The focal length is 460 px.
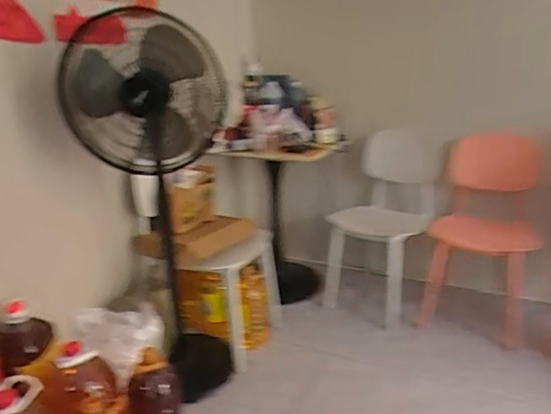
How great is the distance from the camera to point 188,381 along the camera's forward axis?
181.3 centimetres

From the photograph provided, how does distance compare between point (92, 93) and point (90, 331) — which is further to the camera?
point (90, 331)

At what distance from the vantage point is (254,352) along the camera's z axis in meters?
1.900

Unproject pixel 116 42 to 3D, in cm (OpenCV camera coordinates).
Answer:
(-48.8, -50.5, 142.5)

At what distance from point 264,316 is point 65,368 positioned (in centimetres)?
85.1

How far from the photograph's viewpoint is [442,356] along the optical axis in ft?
6.150

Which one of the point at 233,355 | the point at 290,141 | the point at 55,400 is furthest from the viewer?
the point at 290,141

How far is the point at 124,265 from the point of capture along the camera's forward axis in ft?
5.939

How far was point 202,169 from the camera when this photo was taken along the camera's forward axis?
1981mm

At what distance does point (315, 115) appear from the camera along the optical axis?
8.110ft

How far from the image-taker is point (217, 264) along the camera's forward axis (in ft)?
5.700

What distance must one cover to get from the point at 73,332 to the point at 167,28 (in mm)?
1113

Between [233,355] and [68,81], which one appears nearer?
[68,81]

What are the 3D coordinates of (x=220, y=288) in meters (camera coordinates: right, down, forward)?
(-0.234, 0.348, 1.978)

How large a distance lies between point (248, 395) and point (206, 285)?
53.5 centimetres

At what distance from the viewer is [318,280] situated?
2.640m

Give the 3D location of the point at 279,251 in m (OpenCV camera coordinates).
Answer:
(0.025, 0.277, 2.850)

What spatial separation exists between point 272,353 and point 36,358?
90.5cm

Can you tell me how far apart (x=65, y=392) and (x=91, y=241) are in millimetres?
598

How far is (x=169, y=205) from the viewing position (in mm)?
1813

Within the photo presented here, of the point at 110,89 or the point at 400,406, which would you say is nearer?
the point at 110,89

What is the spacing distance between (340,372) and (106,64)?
137.7cm

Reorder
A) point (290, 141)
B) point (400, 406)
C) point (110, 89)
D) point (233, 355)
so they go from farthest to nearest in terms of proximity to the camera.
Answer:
point (290, 141)
point (233, 355)
point (400, 406)
point (110, 89)
